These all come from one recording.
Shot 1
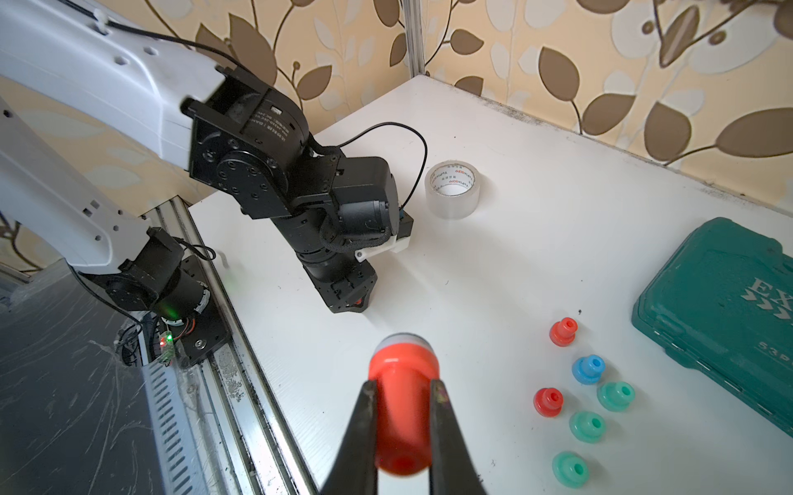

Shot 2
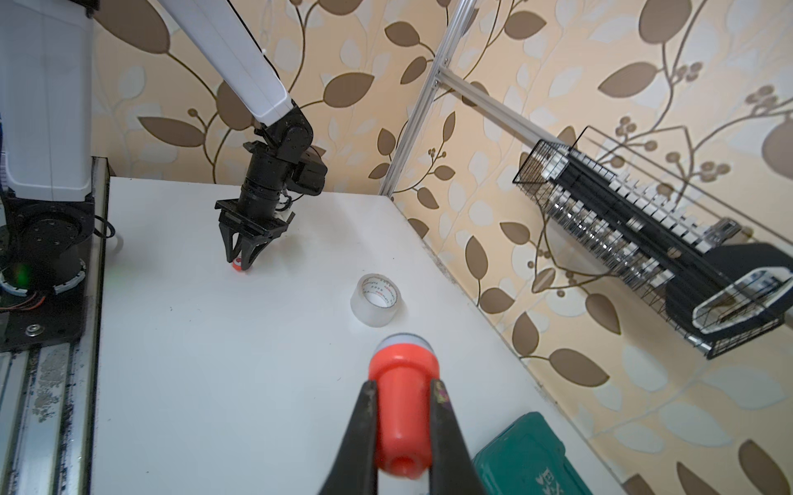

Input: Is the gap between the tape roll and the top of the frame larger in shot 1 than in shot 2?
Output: no
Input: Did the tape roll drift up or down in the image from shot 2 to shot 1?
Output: up
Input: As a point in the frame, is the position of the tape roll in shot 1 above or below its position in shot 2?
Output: above
